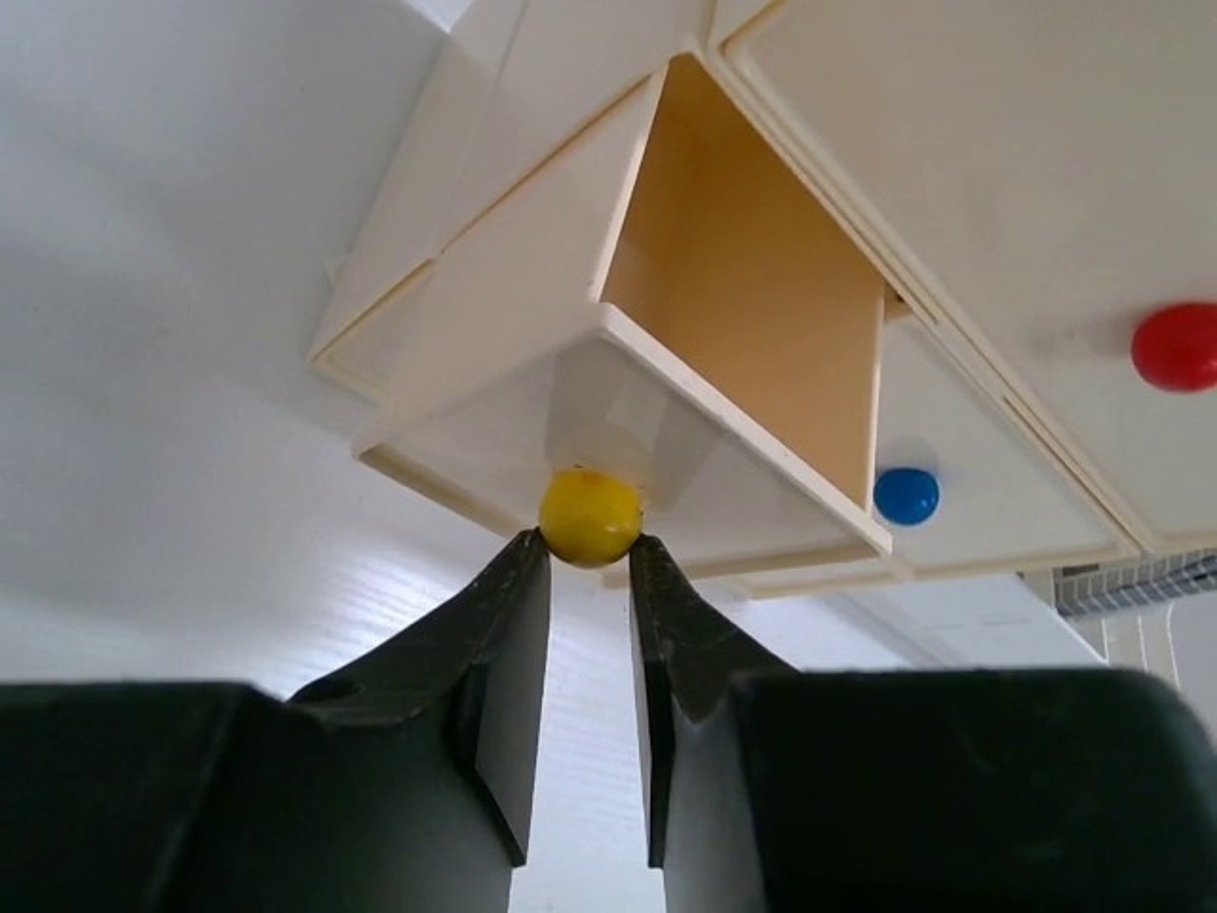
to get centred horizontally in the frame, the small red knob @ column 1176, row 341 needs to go left.
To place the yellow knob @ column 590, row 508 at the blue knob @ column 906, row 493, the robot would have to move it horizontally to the right in the image.
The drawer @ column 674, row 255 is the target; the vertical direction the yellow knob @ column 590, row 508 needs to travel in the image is up.
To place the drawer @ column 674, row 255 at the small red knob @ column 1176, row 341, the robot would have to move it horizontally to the right in the image.
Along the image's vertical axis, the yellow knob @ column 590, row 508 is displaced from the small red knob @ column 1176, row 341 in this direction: down.
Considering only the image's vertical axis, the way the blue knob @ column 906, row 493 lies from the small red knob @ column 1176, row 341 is down.
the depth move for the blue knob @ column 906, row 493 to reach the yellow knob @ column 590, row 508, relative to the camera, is closer
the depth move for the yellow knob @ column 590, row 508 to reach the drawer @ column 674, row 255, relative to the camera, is farther
